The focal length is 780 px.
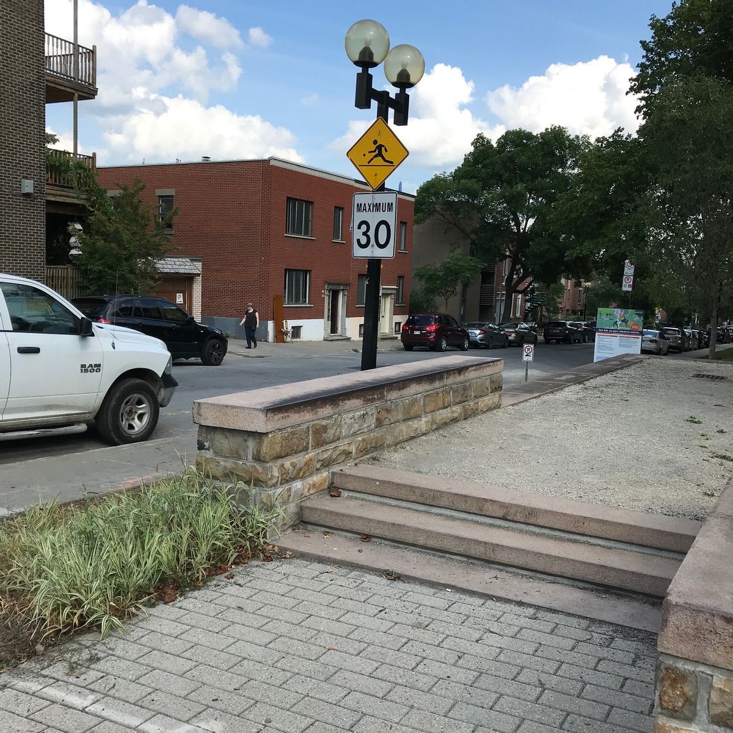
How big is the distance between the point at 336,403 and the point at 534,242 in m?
44.1

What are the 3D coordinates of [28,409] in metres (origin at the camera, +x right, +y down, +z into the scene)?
(-3.49, 0.44, 8.02)

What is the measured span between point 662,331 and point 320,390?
38.7 m

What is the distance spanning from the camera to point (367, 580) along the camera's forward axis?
4848mm

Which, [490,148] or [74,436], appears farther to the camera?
[490,148]

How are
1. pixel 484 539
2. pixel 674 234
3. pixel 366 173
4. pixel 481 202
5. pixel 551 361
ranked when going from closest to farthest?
pixel 484 539 < pixel 366 173 < pixel 674 234 < pixel 551 361 < pixel 481 202

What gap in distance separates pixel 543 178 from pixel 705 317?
28873 millimetres

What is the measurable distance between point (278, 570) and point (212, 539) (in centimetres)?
47

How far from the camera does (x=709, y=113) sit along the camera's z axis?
19.1 m

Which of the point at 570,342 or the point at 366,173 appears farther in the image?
the point at 570,342

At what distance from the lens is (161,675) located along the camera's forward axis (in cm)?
363

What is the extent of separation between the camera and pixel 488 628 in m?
4.20

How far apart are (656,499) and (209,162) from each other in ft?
98.7

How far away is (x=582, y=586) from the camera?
4.68 m

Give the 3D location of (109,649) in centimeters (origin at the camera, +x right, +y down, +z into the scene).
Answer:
(-129, 142, 390)

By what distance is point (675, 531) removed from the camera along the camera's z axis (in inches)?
190

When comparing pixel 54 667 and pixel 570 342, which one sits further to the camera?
pixel 570 342

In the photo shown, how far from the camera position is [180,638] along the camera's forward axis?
402cm

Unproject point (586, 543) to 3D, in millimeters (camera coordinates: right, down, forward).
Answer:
(1411, 1140, 4992)

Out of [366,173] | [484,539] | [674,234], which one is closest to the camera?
[484,539]

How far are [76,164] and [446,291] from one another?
26545 mm

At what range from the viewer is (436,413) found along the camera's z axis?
8.02 meters

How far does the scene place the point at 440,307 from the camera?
168ft
